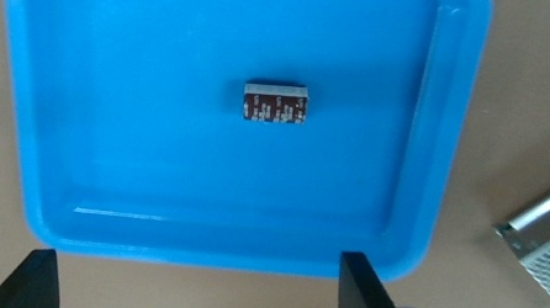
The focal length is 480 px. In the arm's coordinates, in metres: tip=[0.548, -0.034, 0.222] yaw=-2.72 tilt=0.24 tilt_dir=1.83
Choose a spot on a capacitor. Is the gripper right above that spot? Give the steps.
Capacitor: at (275, 105)
Spot straight below the gripper: (225, 86)
Error right in the picture ≈ 0.038 m
Error up in the picture ≈ -0.006 m
Picture right, in the arm's axes = (cos(yaw), sin(yaw)) = (cos(-2.72), sin(-2.72)) = (-0.912, -0.409)
Picture up, in the arm's axes = (-sin(yaw), cos(yaw)) = (0.409, -0.912)
Move = error right × picture right + error up × picture up = 0.038 × (-0.912, -0.409) + (-0.006) × (0.409, -0.912) = (-0.037, -0.010) m
Target = tip + move = (0.548, -0.034) + (-0.037, -0.010) = (0.511, -0.044) m
Distance to move = √((-0.037)² + (-0.010)²) = 0.038 m
Lined up (within 0.02 m)? 0.038 ≥ 0.02, so no
